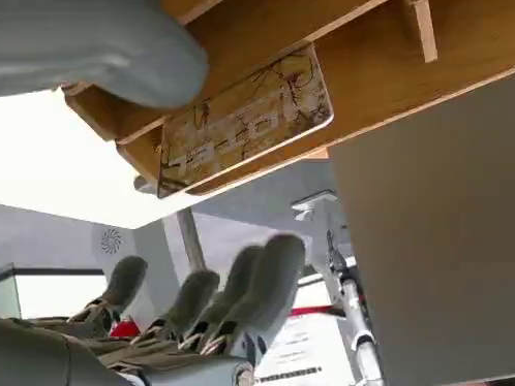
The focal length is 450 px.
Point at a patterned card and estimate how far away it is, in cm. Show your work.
Location: (247, 116)
Edge pixels: (158, 159), (324, 81)
Span in pixels = √((324 - 158)² + (159 - 81)²) = 183 px
Real span ≈ 5.5 cm
Distance = focal length × real span / span in pixels = 450 × 5.5 / 183 = 13.5 cm
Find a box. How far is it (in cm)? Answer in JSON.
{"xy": [495, 225], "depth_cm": 24.8}
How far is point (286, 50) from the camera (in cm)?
13.5
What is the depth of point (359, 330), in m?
1.914
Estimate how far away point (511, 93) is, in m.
0.268
